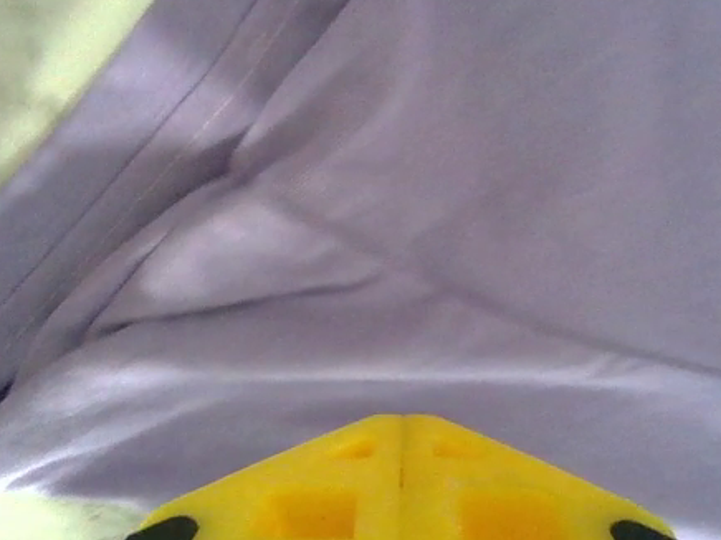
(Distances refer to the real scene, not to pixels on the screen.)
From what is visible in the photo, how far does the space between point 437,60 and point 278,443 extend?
9.1cm

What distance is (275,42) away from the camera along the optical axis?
120 mm

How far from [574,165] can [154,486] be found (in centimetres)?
11.8

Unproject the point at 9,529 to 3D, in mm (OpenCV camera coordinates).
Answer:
(-79, 58, 150)

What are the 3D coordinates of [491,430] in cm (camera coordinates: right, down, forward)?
(3.2, 3.9, 15.7)

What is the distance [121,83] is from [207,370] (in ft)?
0.201

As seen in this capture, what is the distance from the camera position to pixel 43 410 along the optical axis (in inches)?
5.52

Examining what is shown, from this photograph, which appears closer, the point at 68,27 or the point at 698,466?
the point at 68,27

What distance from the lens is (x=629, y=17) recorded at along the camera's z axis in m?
0.126

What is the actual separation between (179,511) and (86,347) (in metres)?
0.078

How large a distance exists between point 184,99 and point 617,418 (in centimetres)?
12.6

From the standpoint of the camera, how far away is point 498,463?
7.6 centimetres

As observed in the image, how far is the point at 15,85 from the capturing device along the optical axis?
0.118 m

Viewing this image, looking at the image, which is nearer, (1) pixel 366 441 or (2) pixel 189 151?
(1) pixel 366 441

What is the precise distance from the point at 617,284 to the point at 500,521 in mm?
89

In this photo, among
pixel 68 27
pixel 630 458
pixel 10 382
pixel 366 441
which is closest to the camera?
pixel 366 441

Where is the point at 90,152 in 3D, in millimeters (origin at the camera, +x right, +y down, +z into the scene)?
(-51, -22, 123)

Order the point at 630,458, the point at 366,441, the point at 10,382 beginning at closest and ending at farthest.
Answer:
the point at 366,441
the point at 10,382
the point at 630,458

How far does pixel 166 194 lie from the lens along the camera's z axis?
0.128m

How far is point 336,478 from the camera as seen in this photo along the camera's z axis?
0.074 metres

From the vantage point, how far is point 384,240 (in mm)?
137

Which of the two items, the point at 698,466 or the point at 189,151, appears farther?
the point at 698,466

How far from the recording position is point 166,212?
129 mm
